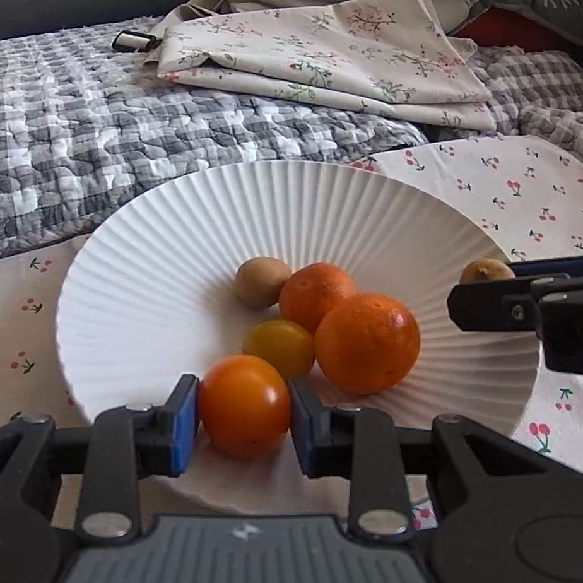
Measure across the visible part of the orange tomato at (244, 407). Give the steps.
Real span ≈ 3.2 cm
Edge pixels: (244, 355), (244, 460)
Span in pixels = 460 - 355 = 105 px
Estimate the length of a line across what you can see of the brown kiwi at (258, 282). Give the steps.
Real span ≈ 2.7 cm
Edge pixels: (246, 307), (272, 257)
Span in pixels = sqrt((272 - 246)^2 + (307 - 257)^2) = 56 px
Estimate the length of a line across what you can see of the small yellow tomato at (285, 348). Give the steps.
Real span ≈ 2.9 cm
Edge pixels: (253, 327), (312, 365)
Span in pixels = sqrt((312 - 253)^2 + (365 - 327)^2) = 70 px
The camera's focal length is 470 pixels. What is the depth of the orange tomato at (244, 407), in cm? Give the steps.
Distance from the camera = focal length * real span / span in pixels = 470 * 3.2 / 105 = 14.3 cm
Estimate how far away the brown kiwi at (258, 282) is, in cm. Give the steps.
Distance from the camera = focal length * real span / span in pixels = 470 * 2.7 / 56 = 22.7 cm
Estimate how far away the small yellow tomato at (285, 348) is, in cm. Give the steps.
Distance from the camera = focal length * real span / span in pixels = 470 * 2.9 / 70 = 19.5 cm
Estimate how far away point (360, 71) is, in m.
0.41
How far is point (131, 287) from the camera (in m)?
0.21
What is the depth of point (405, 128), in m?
0.35
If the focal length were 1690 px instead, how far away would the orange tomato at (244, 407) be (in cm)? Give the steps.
Distance from the camera = focal length * real span / span in pixels = 1690 * 3.2 / 105 = 51.5 cm
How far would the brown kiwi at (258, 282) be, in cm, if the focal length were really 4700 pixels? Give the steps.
Distance from the camera = focal length * real span / span in pixels = 4700 * 2.7 / 56 = 226.6 cm
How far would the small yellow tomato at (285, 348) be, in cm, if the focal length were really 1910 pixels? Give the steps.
Distance from the camera = focal length * real span / span in pixels = 1910 * 2.9 / 70 = 79.1 cm
